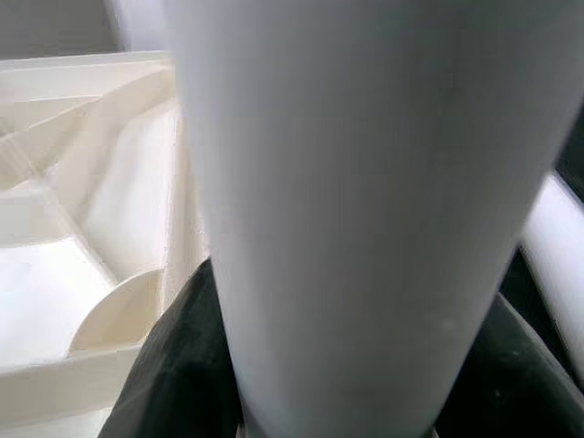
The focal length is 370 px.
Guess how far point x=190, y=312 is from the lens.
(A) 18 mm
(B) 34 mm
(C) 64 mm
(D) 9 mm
(C)

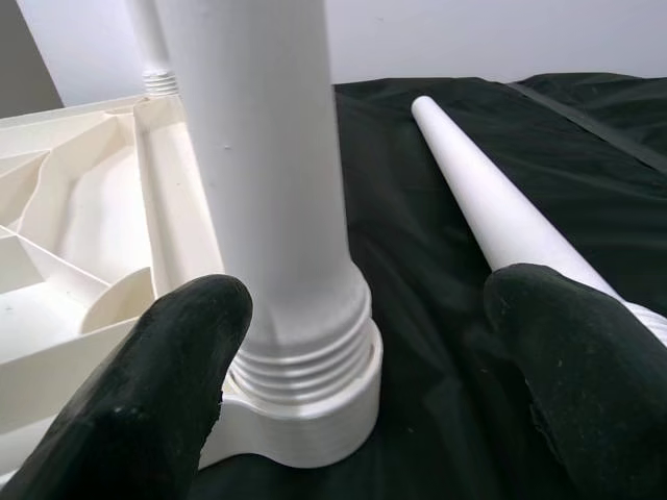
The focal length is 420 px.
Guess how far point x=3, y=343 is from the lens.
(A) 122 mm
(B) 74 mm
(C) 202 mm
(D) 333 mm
(C)

